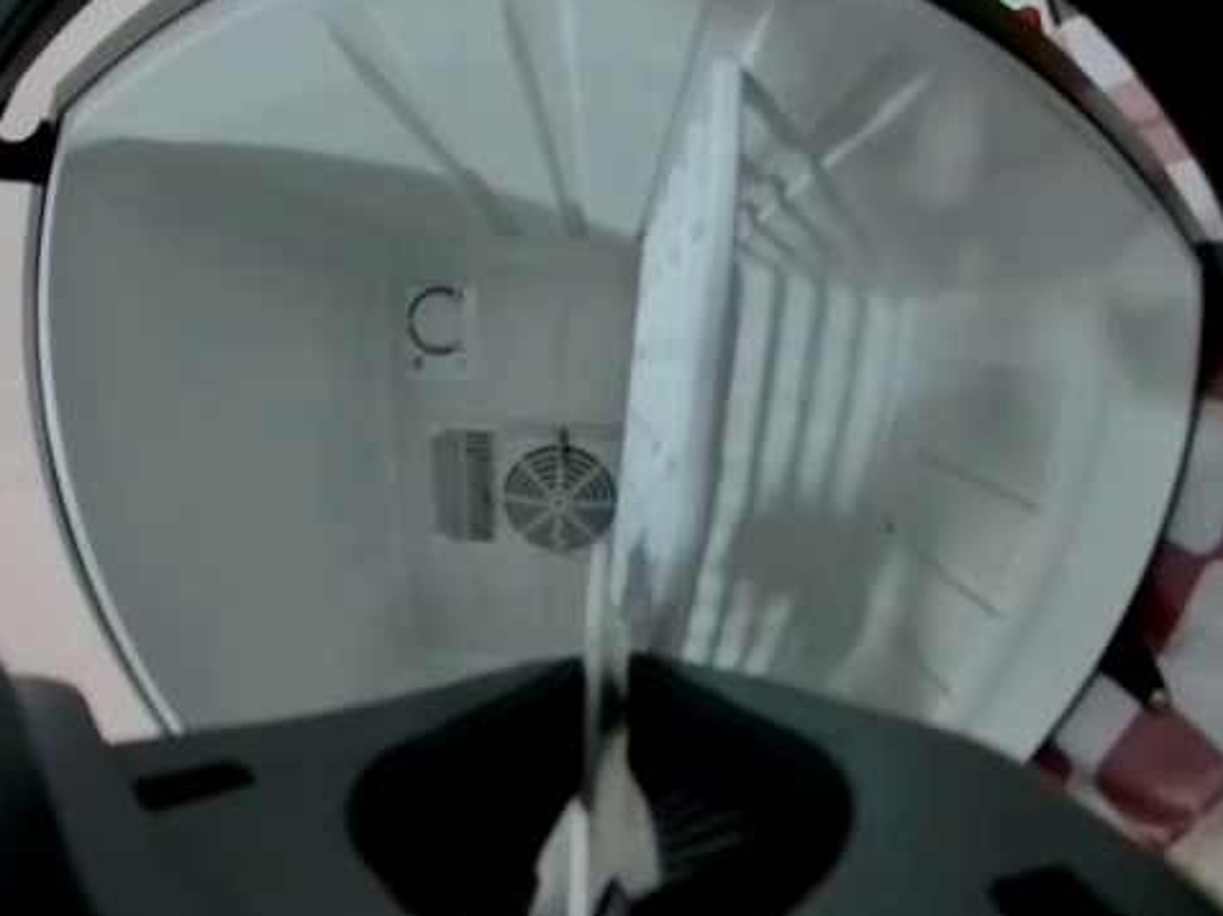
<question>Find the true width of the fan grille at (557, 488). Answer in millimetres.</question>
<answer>80mm</answer>
